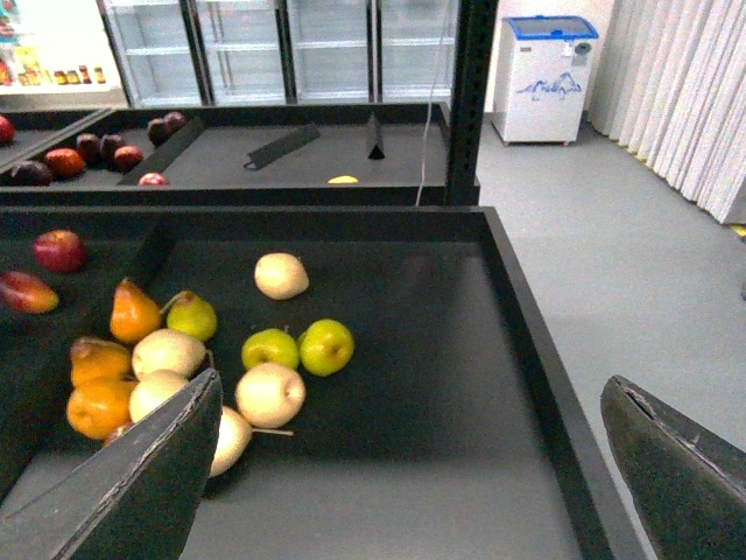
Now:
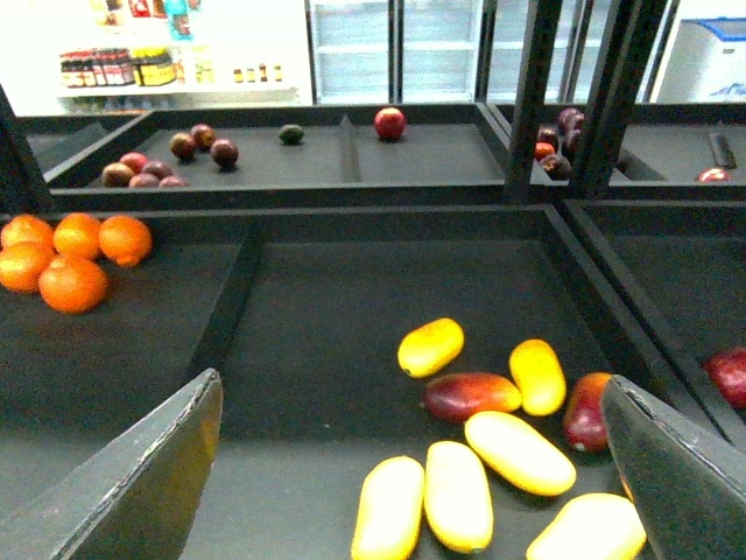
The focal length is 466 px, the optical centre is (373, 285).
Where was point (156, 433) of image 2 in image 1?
on the gripper
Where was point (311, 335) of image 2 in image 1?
hidden
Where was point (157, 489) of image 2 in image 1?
on the gripper
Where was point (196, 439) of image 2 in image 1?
on the gripper
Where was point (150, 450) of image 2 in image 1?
on the gripper
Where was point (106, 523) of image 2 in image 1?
on the gripper
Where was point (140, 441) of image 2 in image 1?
on the gripper
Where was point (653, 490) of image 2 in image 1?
on the gripper
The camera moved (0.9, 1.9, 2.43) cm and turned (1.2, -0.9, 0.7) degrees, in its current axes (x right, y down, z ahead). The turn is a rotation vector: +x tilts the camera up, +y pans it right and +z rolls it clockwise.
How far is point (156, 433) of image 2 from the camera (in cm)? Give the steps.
Same point in image 1: it moves with the camera, so can't triangulate
Estimated depth: about 7.7 cm
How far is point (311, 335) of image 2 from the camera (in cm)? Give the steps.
Same point in image 1: hidden, so can't triangulate
Estimated depth: about 73.9 cm
